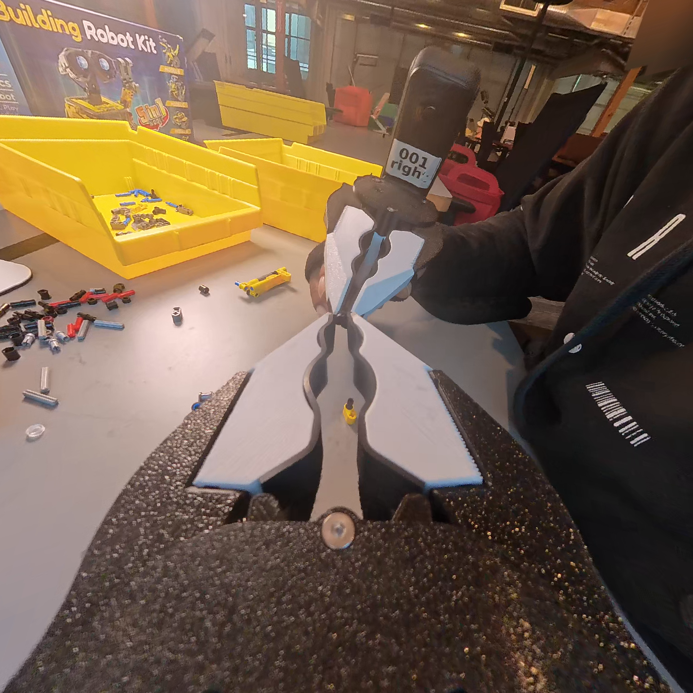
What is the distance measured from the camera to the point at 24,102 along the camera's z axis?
0.39 m

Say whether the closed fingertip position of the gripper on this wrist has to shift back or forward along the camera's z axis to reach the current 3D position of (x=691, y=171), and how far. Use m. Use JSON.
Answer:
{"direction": "forward", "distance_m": 0.050}

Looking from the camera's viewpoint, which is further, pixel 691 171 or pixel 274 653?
pixel 691 171

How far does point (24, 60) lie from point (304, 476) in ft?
2.14

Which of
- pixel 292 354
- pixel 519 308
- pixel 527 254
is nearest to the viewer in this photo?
pixel 292 354

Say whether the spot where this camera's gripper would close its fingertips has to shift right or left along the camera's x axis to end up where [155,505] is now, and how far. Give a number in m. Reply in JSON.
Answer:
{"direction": "left", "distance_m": 0.039}

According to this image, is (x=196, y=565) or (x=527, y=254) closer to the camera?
(x=196, y=565)

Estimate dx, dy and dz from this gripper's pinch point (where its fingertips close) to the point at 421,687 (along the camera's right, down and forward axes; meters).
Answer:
(0.010, 0.058, -0.116)

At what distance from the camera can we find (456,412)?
82mm

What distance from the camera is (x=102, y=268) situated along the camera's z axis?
1.091ft

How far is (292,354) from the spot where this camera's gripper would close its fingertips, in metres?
0.06

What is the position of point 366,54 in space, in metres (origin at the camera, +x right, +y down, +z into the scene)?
(0.284, -4.222, 4.201)

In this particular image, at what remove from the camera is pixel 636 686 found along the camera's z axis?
39mm

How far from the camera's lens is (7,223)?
0.37 meters

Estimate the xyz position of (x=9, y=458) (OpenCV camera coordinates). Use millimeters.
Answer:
(-199, 66, 171)

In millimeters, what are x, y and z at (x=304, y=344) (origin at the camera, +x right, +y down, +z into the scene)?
(-16, -1, 110)

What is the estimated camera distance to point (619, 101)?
4.50 metres

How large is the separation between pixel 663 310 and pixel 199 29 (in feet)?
2.74

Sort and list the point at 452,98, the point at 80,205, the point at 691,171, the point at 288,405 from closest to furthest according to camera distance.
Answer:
the point at 288,405 → the point at 452,98 → the point at 691,171 → the point at 80,205

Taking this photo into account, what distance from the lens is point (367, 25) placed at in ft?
13.97

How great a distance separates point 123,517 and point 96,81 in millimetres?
673

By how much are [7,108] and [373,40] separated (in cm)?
584.9

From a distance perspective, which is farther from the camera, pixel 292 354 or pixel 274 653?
pixel 292 354

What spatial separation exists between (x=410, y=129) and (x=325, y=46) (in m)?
5.76

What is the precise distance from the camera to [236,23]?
9.957 ft

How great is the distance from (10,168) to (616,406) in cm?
57.9

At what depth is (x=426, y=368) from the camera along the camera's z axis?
99 mm
